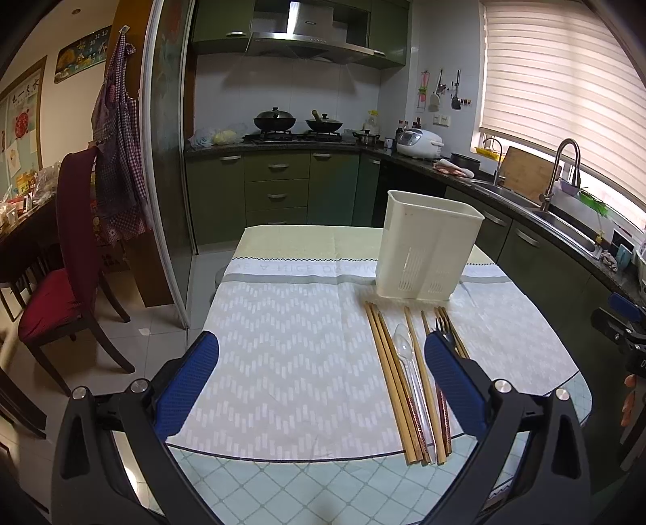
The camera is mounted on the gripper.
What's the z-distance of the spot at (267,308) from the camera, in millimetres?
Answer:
About 345 millimetres.
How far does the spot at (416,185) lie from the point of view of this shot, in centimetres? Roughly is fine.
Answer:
About 126 centimetres.
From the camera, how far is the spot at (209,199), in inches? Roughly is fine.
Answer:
About 61 inches.
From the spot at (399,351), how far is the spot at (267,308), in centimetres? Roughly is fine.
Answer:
About 19 centimetres.
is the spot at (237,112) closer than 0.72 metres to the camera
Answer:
No.
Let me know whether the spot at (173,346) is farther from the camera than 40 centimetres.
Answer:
Yes.
